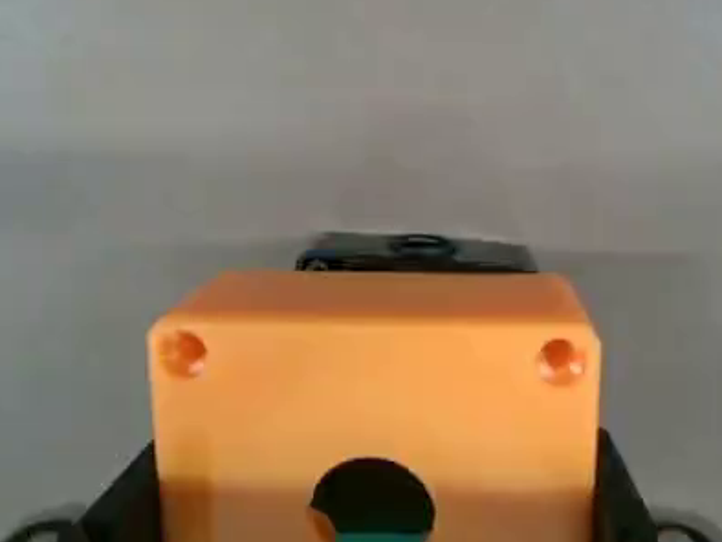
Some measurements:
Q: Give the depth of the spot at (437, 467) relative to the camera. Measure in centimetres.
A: Approx. 12.2cm.
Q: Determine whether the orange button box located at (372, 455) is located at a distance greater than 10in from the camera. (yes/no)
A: No.
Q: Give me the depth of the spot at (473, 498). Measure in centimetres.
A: Approx. 12.3cm.
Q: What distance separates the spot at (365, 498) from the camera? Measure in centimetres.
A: Approx. 13.1cm.
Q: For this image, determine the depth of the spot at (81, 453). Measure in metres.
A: Approx. 0.262m.
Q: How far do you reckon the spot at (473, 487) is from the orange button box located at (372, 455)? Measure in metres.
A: Approx. 0.018m.
